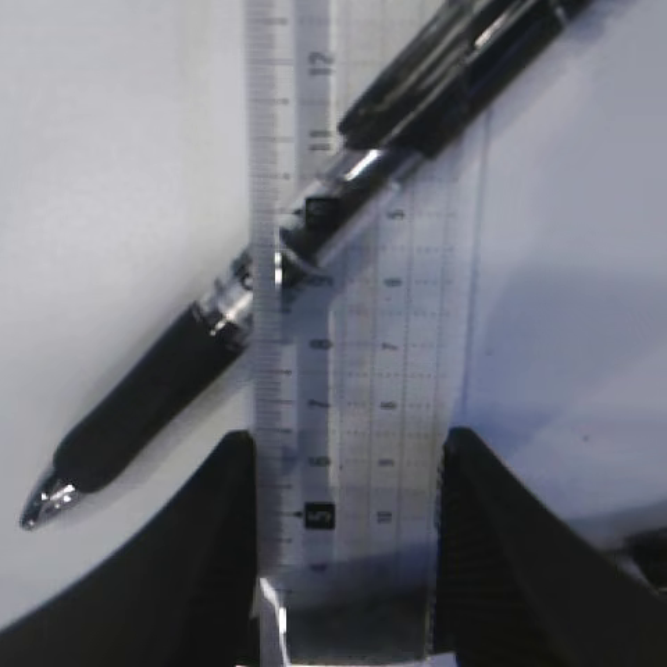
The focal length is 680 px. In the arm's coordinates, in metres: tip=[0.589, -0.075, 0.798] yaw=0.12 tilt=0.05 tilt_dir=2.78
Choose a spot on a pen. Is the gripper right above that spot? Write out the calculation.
Pen: pixel (475, 45)
Going straight down, the gripper lands at: (343, 450)
Gap right in the image ≈ 0.018 m
Gap up in the image ≈ 0.067 m
Image right, in the arm's axes = (cos(yaw), sin(yaw)) = (cos(0.12), sin(0.12)) = (0.993, 0.120)
Image up, in the arm's axes = (-sin(yaw), cos(yaw)) = (-0.120, 0.993)
Move = gap right × image right + gap up × image up = 0.018 × (0.993, 0.120) + 0.067 × (-0.120, 0.993) = (0.010, 0.069) m
New position = tip + move = (0.589, -0.075) + (0.010, 0.069) = (0.599, -0.006) m
Distance to move = √(0.010² + 0.069²) = 0.070 m
Lined up (within 0.02 m)? 0.070 ≥ 0.02, so no
